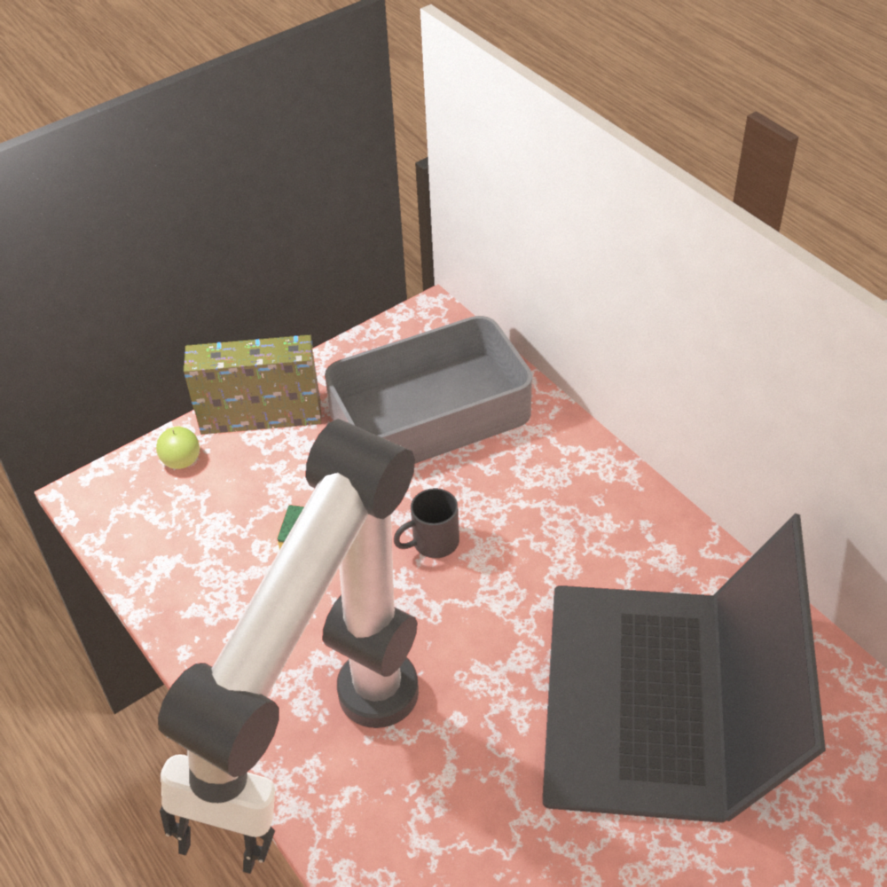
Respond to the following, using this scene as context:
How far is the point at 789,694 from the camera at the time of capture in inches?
61.64

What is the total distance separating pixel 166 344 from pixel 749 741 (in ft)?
3.97

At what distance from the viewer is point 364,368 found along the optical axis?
2136mm

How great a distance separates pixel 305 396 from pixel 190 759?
2.755 ft

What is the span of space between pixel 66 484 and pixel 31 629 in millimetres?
1024

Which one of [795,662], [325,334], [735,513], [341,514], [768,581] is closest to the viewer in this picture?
[341,514]

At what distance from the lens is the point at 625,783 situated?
1.66 metres

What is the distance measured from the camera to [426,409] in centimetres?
214.1

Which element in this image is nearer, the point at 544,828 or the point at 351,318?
the point at 544,828

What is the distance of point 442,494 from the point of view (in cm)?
192.4

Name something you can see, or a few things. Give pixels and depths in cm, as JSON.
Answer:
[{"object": "box", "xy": [253, 384], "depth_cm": 204.6}, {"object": "mug", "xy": [432, 534], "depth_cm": 188.8}]

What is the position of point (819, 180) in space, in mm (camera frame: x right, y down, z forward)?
(1193, -835, 3998)

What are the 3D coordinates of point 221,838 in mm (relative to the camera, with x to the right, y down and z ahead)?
(-456, 812, 2586)

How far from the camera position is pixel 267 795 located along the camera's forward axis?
1398 mm

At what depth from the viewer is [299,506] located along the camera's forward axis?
1970mm

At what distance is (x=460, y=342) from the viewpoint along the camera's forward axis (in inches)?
86.28

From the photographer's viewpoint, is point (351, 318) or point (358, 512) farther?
point (351, 318)

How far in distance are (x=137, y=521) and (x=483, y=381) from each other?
2.065ft
